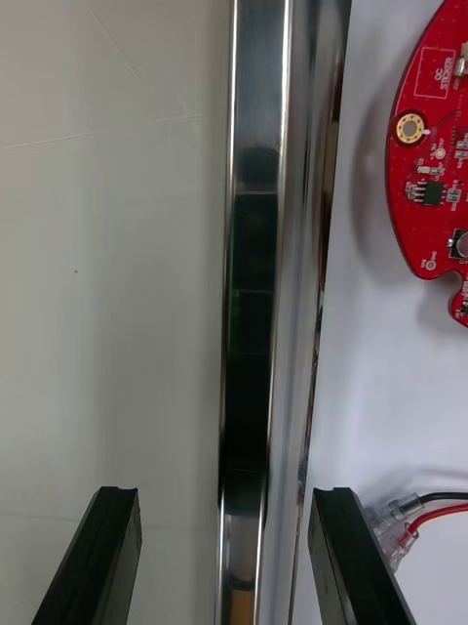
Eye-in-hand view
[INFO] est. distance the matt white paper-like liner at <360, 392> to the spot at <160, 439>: 6.6 cm
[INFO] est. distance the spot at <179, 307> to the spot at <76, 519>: 9.2 cm
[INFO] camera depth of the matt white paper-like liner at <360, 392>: 11.3 cm
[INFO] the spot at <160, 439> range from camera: 12.8 cm
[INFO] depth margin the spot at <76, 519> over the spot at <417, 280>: 3.8 cm
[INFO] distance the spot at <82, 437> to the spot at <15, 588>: 8.0 cm
